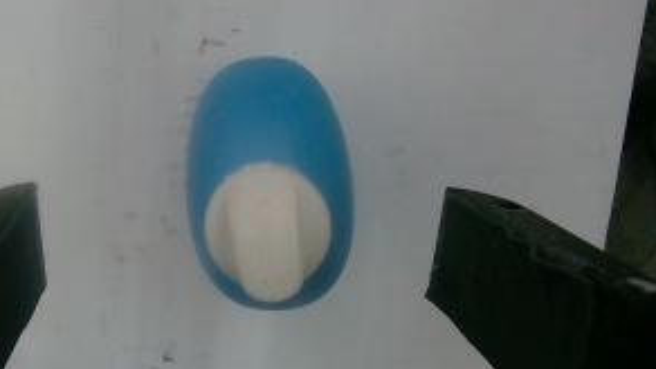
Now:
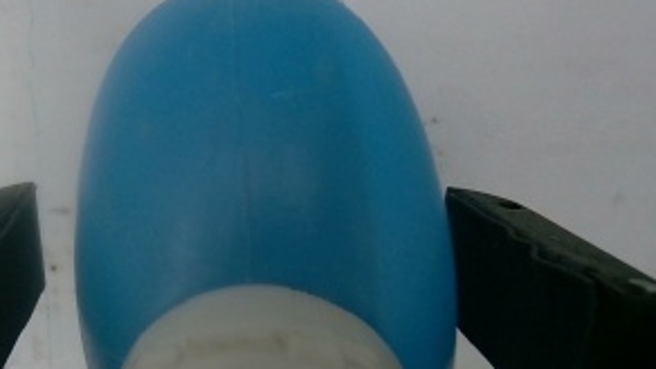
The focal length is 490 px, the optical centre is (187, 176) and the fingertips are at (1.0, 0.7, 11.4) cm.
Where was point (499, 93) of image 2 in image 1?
[442, 131]
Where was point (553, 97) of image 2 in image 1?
[480, 134]
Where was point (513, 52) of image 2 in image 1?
[449, 103]
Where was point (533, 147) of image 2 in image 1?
[469, 170]
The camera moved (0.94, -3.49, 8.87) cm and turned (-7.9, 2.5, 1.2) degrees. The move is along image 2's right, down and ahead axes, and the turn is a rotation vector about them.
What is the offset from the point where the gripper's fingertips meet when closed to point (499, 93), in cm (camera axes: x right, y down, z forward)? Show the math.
Match in image 1: (442, 131)
Lens distortion: small
Without the rotation = (442, 131) rotated by (7.9, -2.5, -1.2) degrees = (419, 58)
Disparity in x = 419 - 499 = -80 px
Pixels from centre = 419 - 187 = 232 px
Depth = (focal length * move right - pixels from centre * move ahead) / disparity = (490 * 0.94 - 232 * 8.87) / (-80) = (460.6 - 2057.84) / (-80) = -1597.24 / (-80) = 20.0 cm
Right of the camera: about 12.9 cm
Down from the camera: about -3.4 cm
From the fingertips = (right, down, depth) - fingertips = (12.9, -3.4, 20.0) - (1.0, 0.7, 11.4) = (11.9, -4.1, 8.6) cm
Between the fingers? no
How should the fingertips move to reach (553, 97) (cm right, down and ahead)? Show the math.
Match in image 1: (480, 134)
Lens distortion: small
Without the rotation = (480, 134) rotated by (7.9, -2.5, -1.2) degrees = (456, 61)
Disparity in x = 456 - 553 = -97 px
Pixels from centre = 456 - 187 = 269 px
Depth = (focal length * move right - pixels from centre * move ahead) / disparity = (490 * 0.94 - 269 * 8.87) / (-97) = (460.6 - 2386.03) / (-97) = -1925.43 / (-97) = 19.8 cm
Right of the camera: about 15.0 cm
Down from the camera: about -3.2 cm
From the fingertips = (right, down, depth) - fingertips = (15.0, -3.2, 19.8) - (1.0, 0.7, 11.4) = (14.0, -3.9, 8.4) cm
Between the fingers? no
